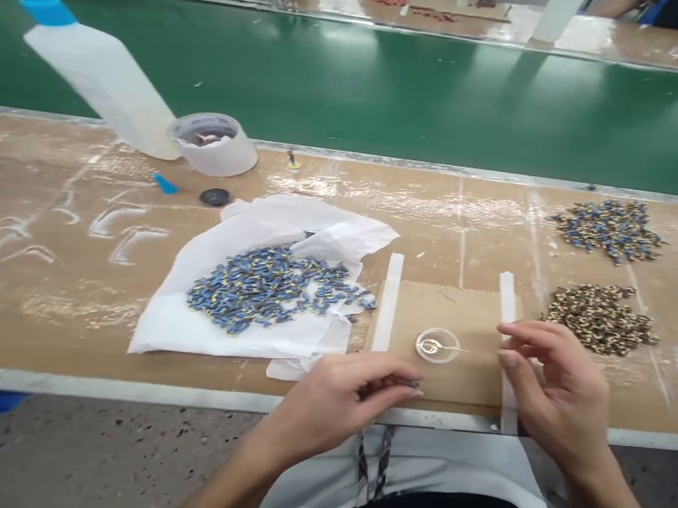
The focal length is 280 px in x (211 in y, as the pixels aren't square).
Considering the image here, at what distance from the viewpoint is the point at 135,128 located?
14.69 inches

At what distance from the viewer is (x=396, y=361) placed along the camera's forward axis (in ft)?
0.709

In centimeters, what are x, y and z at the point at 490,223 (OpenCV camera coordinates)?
(20.3, -5.5, 34.7)

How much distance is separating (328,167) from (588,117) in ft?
4.226

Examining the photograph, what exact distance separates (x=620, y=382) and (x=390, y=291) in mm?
262

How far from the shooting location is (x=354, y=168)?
41.4 cm

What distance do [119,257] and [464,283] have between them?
37.9 cm

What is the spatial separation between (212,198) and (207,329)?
0.678 feet

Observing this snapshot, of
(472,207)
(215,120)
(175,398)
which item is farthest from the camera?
(215,120)

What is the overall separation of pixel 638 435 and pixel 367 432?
0.303m

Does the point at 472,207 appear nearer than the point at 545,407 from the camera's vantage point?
No

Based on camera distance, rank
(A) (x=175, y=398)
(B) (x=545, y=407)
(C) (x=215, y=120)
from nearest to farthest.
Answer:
(B) (x=545, y=407), (A) (x=175, y=398), (C) (x=215, y=120)

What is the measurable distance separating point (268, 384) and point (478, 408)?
195 mm

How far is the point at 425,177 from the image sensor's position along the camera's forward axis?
401 mm

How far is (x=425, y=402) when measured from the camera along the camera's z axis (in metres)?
0.242

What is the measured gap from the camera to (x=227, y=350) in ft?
0.920

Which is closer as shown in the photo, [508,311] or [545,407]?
[545,407]

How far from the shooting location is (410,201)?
0.373m

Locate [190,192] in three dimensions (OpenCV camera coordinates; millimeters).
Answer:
(-177, -101, 396)

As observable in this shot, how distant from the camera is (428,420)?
233 millimetres

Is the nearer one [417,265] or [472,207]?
[417,265]

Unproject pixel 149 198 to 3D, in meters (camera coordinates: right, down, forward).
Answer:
(-0.223, -0.089, 0.398)

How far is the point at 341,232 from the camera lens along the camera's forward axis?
304 millimetres
